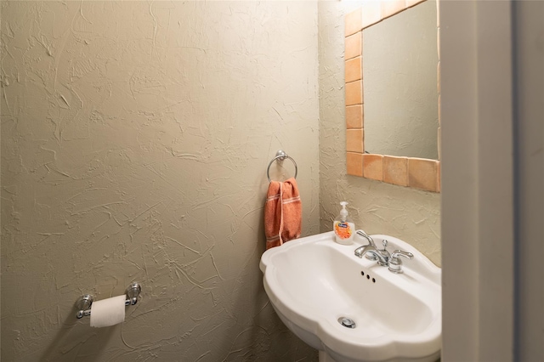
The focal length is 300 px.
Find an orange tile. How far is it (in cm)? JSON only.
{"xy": [423, 174], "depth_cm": 99.1}
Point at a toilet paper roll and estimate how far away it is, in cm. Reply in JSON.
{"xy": [108, 312], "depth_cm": 100.2}
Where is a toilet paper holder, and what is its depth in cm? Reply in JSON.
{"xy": [88, 300], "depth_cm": 104.1}
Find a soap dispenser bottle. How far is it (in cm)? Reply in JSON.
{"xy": [344, 227], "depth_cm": 120.3}
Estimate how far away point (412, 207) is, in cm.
105.0
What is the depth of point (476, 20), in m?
0.445
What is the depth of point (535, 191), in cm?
41.5
